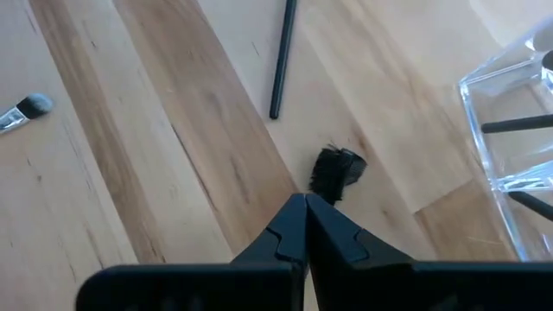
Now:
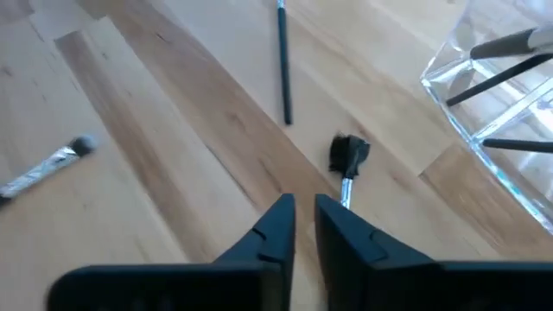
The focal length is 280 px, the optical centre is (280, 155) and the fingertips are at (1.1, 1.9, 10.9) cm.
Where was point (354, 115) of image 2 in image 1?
[358, 119]
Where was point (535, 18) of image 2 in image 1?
out of view
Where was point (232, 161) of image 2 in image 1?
[199, 153]
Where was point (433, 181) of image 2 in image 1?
[429, 223]
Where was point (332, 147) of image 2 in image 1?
[319, 160]
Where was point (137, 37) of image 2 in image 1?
out of view
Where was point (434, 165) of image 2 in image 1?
[437, 203]
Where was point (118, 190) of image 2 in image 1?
[71, 166]
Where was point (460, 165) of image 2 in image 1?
[471, 209]
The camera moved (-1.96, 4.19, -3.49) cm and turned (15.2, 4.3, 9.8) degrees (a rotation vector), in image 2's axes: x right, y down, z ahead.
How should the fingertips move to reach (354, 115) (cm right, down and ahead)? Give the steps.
Same point in image 1: (358, 119)
Lens distortion: small
Without the rotation = (358, 119) rotated by (-15.2, -4.3, -9.8) degrees = (335, 183)
Shift in y = 183 - 115 = 68 px
Pixels from centre = 183 - 155 = 28 px
Depth = (focal length · move down - pixels from centre · move ahead) / shift = (280 · 4.19 - 28 · (-3.49)) / 68 = (1173.2 - (-97.72)) / 68 = 1270.92 / 68 = 18.7 cm
Right of the camera = (x - centre x) · depth / focal length = (354 - 280) · 18.7 / 280 = 4.9 cm
Down from the camera = (y - centre y) · depth / focal length = (115 - 155) · 18.7 / 280 = -2.7 cm
Offset = (right, down, depth) - fingertips = (4.9, -2.7, 18.7) - (1.1, 1.9, 10.9) = (3.8, -4.6, 7.8) cm
Would closing now pinch that exact spot? no
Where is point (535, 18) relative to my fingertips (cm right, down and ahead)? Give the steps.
Same point in image 1: out of view, so can't triangulate
Depth ≈ 22.6 cm
Right of the camera ≈ 20.7 cm
Down from the camera ≈ -11.2 cm
Offset = (right, down, depth) - fingertips = (20.7, -11.2, 22.6) - (1.1, 1.9, 10.9) = (19.6, -13.1, 11.7) cm
Would closing now pinch that exact spot? no
